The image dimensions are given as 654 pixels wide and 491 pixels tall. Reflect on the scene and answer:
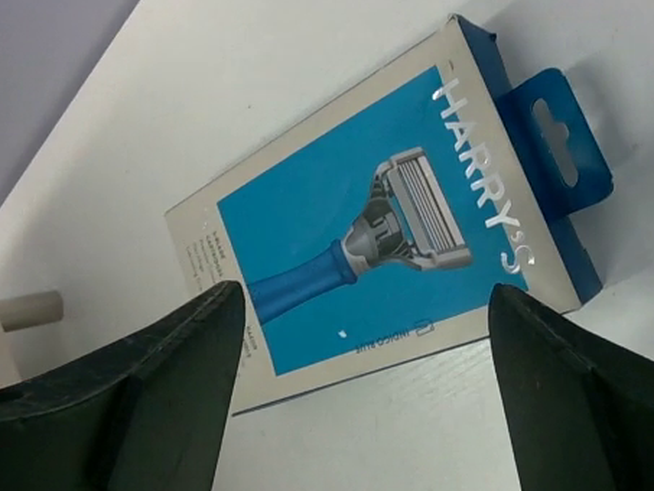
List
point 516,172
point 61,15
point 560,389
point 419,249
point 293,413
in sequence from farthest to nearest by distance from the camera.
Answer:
point 61,15
point 293,413
point 419,249
point 516,172
point 560,389

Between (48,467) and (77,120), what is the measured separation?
39.1 centimetres

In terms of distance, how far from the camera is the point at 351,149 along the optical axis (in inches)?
9.10

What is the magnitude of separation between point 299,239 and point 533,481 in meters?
0.160

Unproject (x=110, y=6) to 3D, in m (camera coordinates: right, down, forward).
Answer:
(-0.141, -0.156, 0.371)

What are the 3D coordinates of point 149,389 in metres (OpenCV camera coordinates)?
(-0.028, 0.022, 0.092)

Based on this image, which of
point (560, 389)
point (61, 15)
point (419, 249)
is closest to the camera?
point (560, 389)

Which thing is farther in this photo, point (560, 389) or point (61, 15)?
point (61, 15)

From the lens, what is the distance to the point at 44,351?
1.535 ft

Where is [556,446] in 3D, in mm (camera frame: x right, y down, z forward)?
(39, 34, 95)

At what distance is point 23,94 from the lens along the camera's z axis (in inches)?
16.02

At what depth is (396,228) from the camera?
22.3 centimetres

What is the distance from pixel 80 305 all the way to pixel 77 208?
7.1 centimetres

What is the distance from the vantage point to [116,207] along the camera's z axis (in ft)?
1.279

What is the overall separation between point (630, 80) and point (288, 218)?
148mm

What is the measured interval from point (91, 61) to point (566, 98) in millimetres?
337

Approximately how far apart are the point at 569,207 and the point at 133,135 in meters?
0.282

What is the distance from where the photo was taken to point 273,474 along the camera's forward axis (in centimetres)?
32.4

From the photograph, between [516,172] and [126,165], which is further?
[126,165]

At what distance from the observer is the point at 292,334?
261 mm

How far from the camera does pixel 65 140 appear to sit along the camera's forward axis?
421 mm

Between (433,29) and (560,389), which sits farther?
(433,29)

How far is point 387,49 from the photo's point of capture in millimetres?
253
